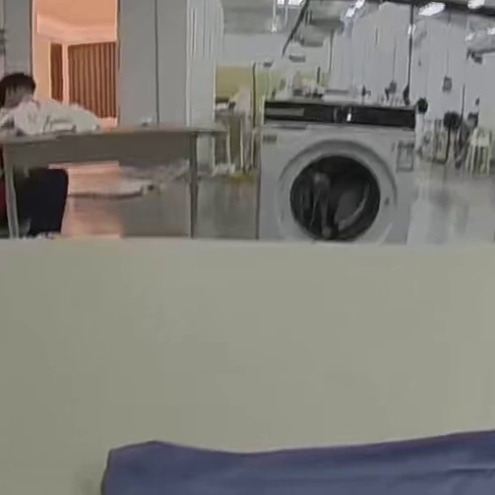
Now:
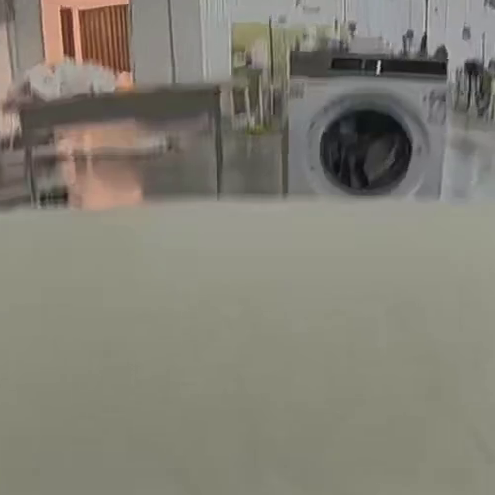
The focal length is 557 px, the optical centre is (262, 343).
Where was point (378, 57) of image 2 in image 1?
[350, 105]
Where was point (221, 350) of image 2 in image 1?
[165, 367]
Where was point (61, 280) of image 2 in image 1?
[29, 303]
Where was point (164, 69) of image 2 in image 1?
[148, 111]
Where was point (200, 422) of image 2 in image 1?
[138, 424]
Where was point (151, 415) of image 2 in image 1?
[95, 417]
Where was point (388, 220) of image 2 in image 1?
[338, 260]
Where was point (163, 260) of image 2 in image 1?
[124, 289]
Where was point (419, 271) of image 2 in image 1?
[358, 304]
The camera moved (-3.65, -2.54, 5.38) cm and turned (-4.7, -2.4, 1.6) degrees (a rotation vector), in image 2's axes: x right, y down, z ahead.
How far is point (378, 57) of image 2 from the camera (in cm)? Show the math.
Same point in image 1: (350, 105)
Lens distortion: too large to triangulate
Depth ≈ 177.4 cm
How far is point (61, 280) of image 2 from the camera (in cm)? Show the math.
Same point in image 1: (29, 303)
Lens distortion: too large to triangulate
Depth ≈ 64.1 cm
